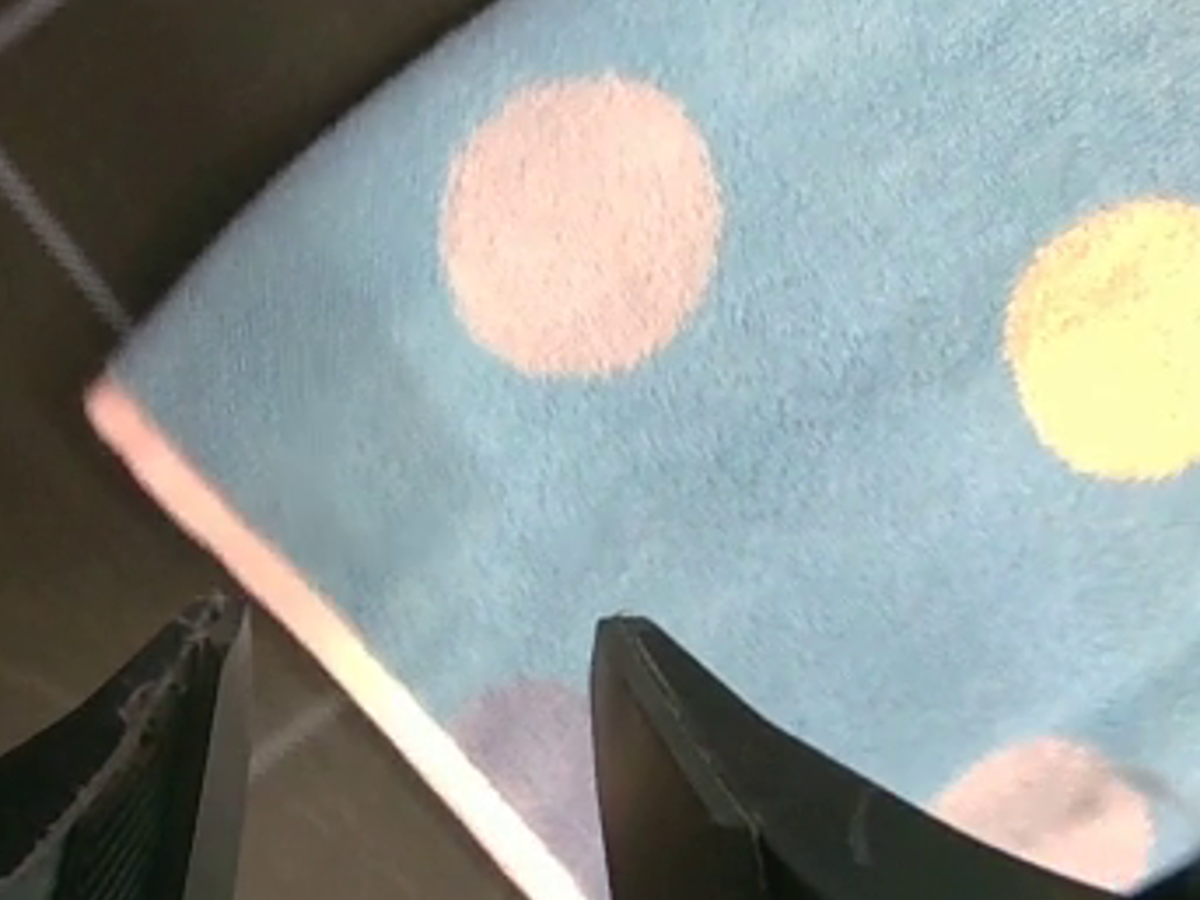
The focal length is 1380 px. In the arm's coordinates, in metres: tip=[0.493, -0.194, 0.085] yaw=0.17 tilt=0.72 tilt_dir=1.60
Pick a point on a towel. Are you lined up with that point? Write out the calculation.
Towel: pixel (974, 271)
Going straight down, the gripper lands at: (382, 532)
Error right in the image: about 0.091 m
Error up in the image: about 0.036 m
Image right, in the arm's axes = (cos(yaw), sin(yaw)) = (cos(0.17), sin(0.17)) = (0.986, 0.169)
Image up, in the arm's axes = (-sin(yaw), cos(yaw)) = (-0.169, 0.986)
Move = error right * image right + error up * image up = 0.091 * (0.986, 0.169) + 0.036 * (-0.169, 0.986) = (0.084, 0.051) m
Goal = tip + move = (0.493, -0.194) + (0.084, 0.051) = (0.577, -0.143) m
Length of the move = sqrt(0.084^2 + 0.051^2) = 0.098 m
Lined up (within 0.02 m)? 0.098 >= 0.02, so no
